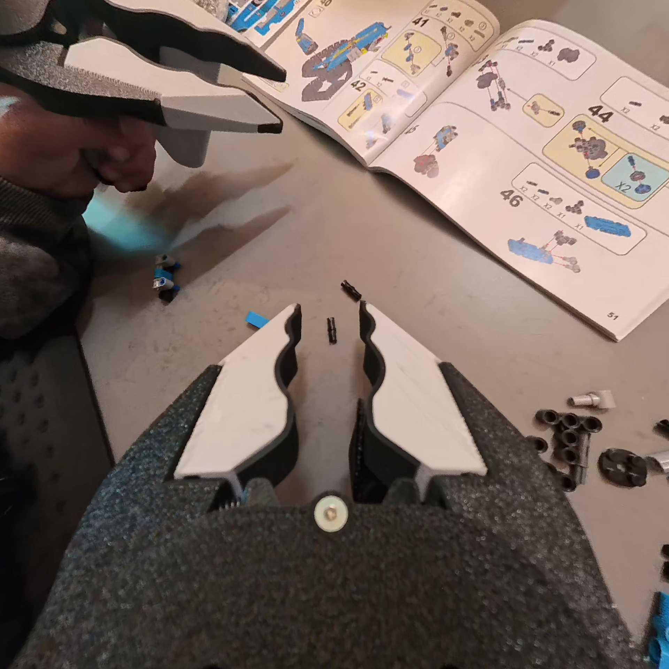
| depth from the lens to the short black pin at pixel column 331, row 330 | 183 mm. |
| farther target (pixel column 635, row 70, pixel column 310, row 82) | Pixel column 310, row 82. |
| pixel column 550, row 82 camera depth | 167 mm. |
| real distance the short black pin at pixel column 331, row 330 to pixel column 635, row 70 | 227 mm. |
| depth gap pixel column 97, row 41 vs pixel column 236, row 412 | 62 mm. |
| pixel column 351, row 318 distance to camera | 185 mm. |
